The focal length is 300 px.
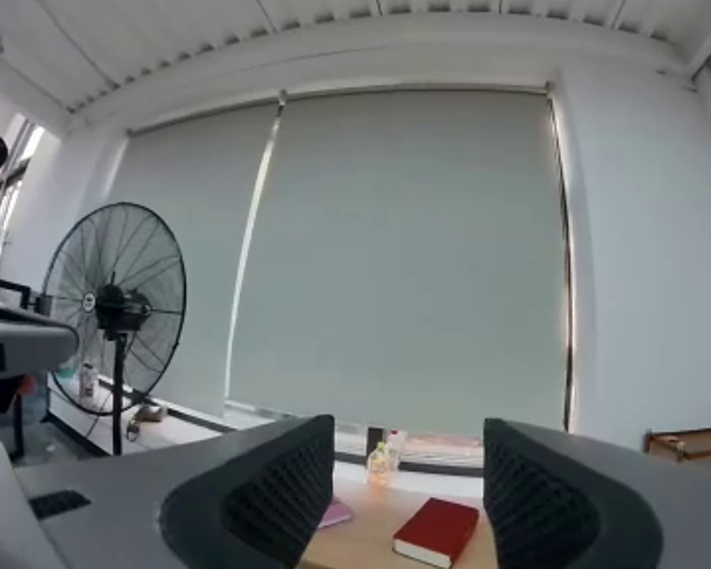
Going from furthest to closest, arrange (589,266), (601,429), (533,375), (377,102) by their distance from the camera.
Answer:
(377,102), (533,375), (589,266), (601,429)

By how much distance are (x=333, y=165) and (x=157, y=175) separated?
152.6 cm

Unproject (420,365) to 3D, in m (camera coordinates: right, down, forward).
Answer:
(0.299, 0.385, 1.348)

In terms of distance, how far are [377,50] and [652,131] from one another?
1663 mm

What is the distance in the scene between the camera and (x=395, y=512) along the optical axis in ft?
2.908

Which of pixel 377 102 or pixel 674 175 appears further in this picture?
pixel 377 102

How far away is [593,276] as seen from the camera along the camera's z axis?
3.326ft

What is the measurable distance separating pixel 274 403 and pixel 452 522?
104.1 centimetres

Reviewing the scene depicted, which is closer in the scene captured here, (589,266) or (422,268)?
(589,266)

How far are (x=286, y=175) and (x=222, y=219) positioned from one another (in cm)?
48.8

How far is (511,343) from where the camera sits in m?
1.250

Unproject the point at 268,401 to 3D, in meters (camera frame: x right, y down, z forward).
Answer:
(-0.466, 0.609, 1.521)

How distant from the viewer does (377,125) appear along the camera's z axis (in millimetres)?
1646

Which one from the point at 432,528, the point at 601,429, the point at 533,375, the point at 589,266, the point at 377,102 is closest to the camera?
the point at 432,528

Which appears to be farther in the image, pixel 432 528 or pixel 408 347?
pixel 408 347

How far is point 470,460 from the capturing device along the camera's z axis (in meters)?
1.299

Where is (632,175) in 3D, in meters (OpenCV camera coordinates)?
(1.321, -0.527, 1.004)

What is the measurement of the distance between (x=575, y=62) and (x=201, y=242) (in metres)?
2.545

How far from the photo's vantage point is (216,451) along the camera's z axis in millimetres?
71

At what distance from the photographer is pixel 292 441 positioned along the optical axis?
0.303 feet

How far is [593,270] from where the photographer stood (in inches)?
39.94

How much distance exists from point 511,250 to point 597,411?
2.724 ft

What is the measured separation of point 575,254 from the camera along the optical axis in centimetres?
118.5
